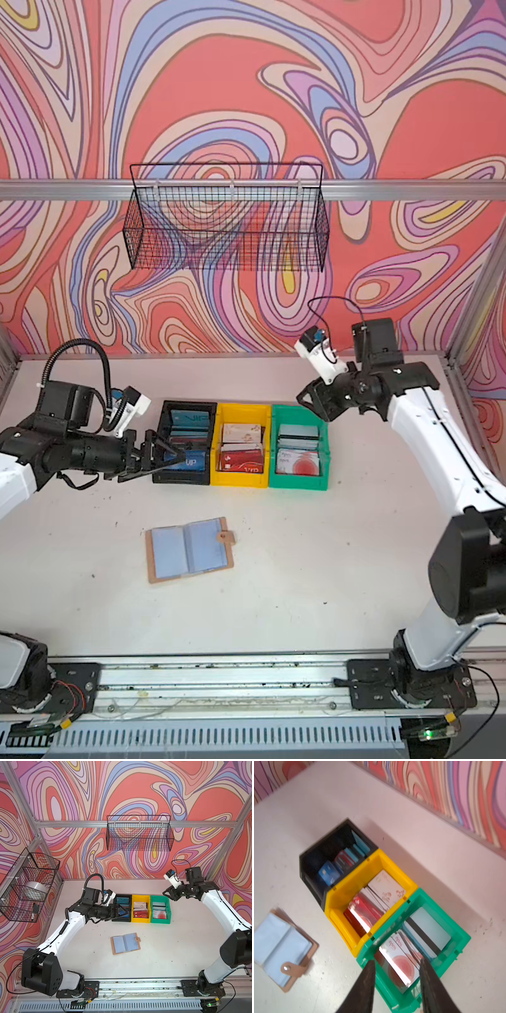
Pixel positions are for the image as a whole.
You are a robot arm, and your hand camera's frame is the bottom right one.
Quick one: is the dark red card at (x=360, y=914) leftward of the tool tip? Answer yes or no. yes
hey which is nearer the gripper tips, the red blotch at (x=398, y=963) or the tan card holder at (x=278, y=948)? red blotch
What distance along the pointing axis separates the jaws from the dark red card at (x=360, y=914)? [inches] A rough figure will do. 8
